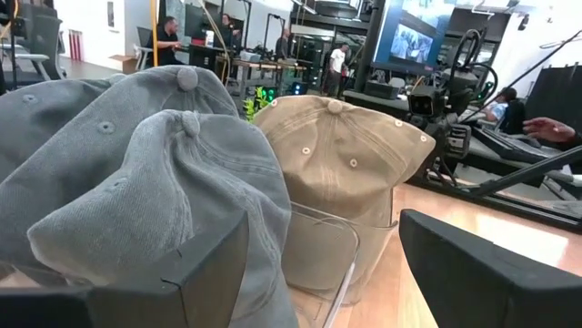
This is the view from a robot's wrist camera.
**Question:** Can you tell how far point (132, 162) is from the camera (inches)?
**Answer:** 5.4 inches

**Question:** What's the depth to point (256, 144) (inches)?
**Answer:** 8.0 inches

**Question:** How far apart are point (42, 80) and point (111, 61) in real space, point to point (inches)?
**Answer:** 119.4 inches

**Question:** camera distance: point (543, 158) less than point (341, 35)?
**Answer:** Yes

